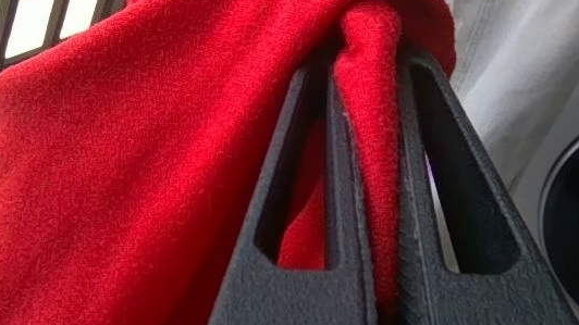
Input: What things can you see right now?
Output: I see a red cloth, my two black gripper fingers, pale grey fabric, dark bars with bright gaps, and part of a pale object with a dark curved area.
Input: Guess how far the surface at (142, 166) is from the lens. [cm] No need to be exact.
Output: 14 centimeters.
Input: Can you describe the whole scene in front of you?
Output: Bright red, slightly fuzzy fabric fills the left side and bunches up between my dark gripper fingers. Behind it on the upper right is pale grey fabric, with part of a pale object with a dark curved area at the right edge. At the top left corner, bright light shows through gaps between dark bars.
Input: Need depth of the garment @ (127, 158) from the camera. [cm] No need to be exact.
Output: 14 centimeters.
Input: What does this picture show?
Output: It shows my two black gripper fingers with a fold of bright red cloth pinched between them.
